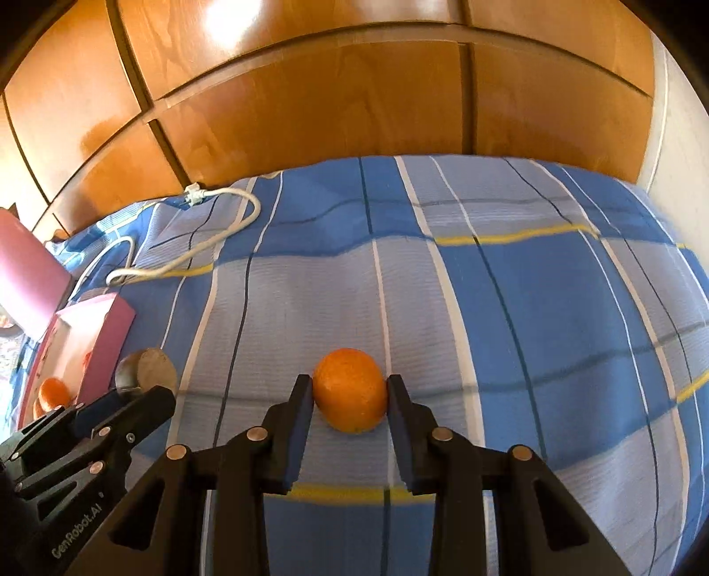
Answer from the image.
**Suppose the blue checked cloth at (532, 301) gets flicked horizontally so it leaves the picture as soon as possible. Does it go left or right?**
right

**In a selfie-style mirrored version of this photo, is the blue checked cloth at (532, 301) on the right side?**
no

